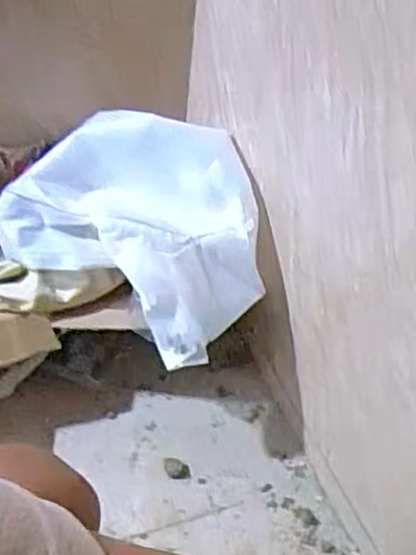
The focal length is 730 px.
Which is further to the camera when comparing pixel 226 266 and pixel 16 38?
pixel 16 38

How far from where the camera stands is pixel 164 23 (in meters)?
0.930

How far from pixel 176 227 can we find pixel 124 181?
0.348ft

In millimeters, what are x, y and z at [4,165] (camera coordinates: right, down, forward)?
(-283, -156, 1012)

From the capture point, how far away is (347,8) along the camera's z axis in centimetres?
80.8

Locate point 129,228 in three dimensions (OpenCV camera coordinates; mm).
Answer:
(-95, -58, 878)

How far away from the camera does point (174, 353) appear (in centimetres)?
85.3

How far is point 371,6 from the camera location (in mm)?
796

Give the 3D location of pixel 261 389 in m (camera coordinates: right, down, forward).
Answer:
(0.072, 0.153, 0.989)

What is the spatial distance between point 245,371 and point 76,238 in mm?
294

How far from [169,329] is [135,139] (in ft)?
0.882

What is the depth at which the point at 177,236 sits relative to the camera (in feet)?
2.910

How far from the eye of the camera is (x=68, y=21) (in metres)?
0.988

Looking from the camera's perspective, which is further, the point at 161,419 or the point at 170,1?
the point at 161,419

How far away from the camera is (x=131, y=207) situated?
914 millimetres

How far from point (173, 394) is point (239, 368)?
4.08 inches

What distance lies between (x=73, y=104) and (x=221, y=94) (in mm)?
226

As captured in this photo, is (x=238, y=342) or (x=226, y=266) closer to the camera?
(x=226, y=266)

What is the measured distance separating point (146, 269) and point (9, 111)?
37.2cm

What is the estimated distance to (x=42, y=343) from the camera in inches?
36.93

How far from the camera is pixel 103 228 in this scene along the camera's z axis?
0.873 meters
